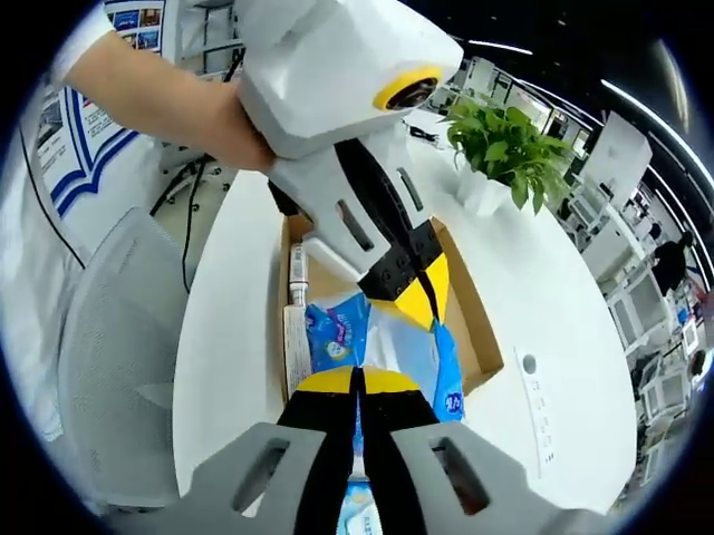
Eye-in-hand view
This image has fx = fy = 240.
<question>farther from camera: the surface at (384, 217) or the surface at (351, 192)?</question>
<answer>the surface at (384, 217)</answer>
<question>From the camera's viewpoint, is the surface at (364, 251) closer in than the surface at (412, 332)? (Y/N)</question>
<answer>Y</answer>
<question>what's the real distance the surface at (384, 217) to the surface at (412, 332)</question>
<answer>2.8in</answer>
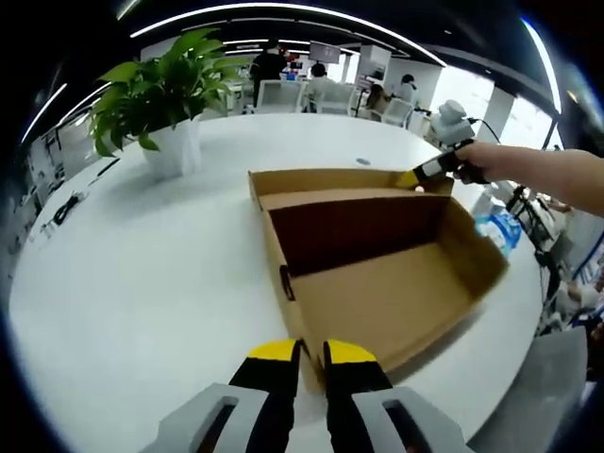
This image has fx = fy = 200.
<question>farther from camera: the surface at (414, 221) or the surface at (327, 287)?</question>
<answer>the surface at (414, 221)</answer>
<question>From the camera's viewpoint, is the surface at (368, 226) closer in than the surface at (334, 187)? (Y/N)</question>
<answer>Y</answer>
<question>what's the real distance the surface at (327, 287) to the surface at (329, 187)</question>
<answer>7.7in</answer>
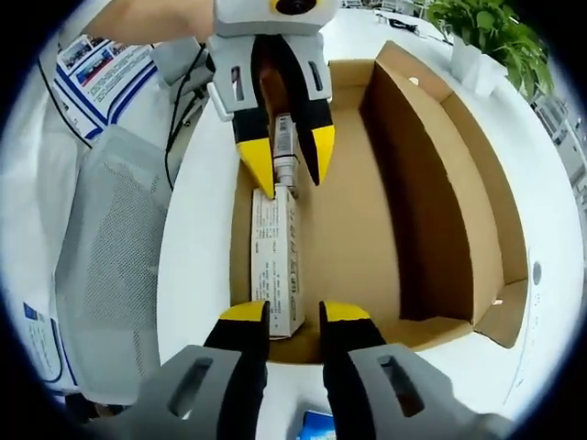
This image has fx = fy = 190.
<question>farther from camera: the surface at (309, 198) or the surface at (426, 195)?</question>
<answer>the surface at (309, 198)</answer>
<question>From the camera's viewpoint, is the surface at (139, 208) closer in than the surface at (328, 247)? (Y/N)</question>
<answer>N</answer>
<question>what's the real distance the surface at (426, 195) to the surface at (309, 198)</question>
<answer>4.8in</answer>
